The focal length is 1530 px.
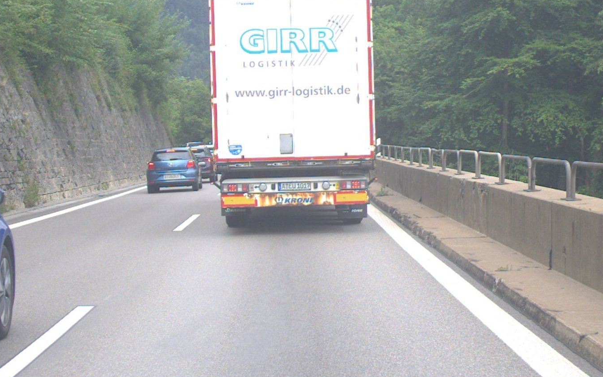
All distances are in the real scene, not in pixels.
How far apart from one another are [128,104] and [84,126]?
17.0 metres

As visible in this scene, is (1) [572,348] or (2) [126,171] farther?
(2) [126,171]

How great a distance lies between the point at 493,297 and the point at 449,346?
130 inches

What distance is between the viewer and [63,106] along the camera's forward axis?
1876 inches

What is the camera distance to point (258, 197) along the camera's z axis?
23.5 meters

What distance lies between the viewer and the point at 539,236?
1728 centimetres

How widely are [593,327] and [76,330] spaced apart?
161 inches

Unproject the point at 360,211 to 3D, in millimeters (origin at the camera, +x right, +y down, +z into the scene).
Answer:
(984, 384, 25547)

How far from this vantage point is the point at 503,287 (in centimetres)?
1501

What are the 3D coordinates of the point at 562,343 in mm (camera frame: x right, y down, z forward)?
(1926, 1136, 11316)

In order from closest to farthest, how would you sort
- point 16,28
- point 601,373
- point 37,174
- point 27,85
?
point 601,373
point 16,28
point 37,174
point 27,85

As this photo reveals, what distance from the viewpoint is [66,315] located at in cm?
1338

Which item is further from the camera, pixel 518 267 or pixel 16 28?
pixel 16 28

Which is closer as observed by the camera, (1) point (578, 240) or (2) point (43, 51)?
(1) point (578, 240)

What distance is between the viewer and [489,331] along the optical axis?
39.8 ft

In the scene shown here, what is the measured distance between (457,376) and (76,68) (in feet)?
149

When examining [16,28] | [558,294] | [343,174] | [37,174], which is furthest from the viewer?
[37,174]

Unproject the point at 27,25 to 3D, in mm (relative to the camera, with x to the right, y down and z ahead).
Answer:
(-7132, -4223, 39652)

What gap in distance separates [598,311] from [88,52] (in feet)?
123

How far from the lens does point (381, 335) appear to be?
39.3 feet

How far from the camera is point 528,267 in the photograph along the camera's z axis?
16207mm

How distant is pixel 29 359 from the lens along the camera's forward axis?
10.6 m

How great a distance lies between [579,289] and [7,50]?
95.9ft
